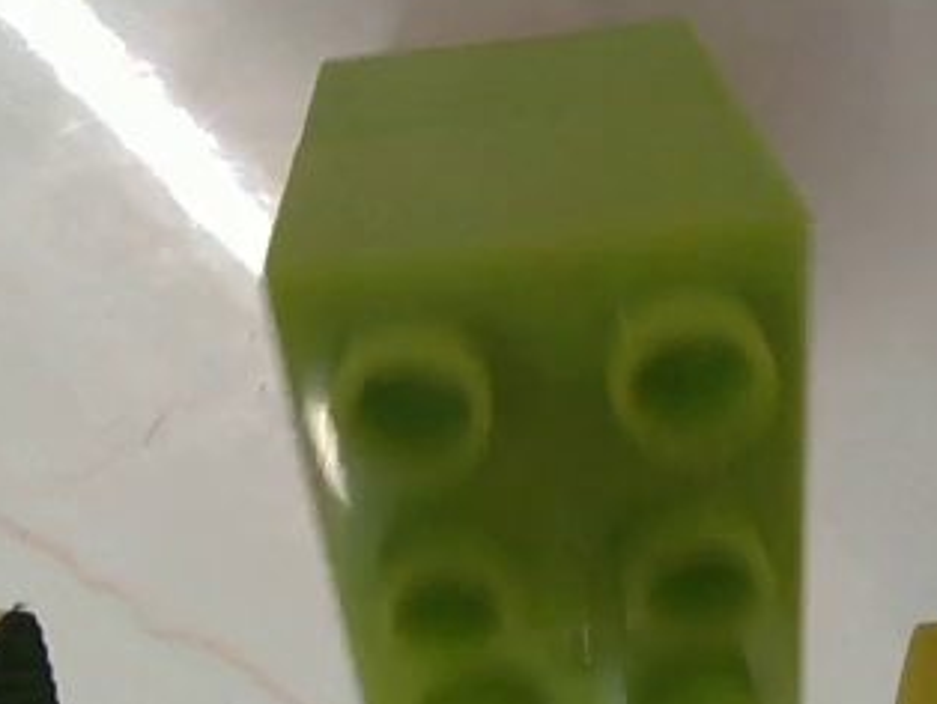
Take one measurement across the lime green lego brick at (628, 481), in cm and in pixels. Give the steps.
True size ≈ 3.1 cm
Opposite edges: (321, 517), (801, 461)
Size in pixels = sqrt((801 - 321)^2 + (517 - 461)^2) = 483 px
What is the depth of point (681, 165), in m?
0.077
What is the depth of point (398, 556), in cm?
7.6
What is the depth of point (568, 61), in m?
0.105
